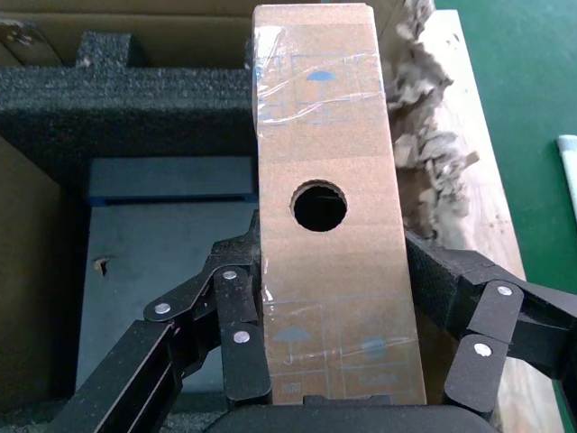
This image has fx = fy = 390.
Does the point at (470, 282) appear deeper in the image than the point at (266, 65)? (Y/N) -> N
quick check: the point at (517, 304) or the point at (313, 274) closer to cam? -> the point at (517, 304)
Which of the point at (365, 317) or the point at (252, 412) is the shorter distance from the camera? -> the point at (252, 412)
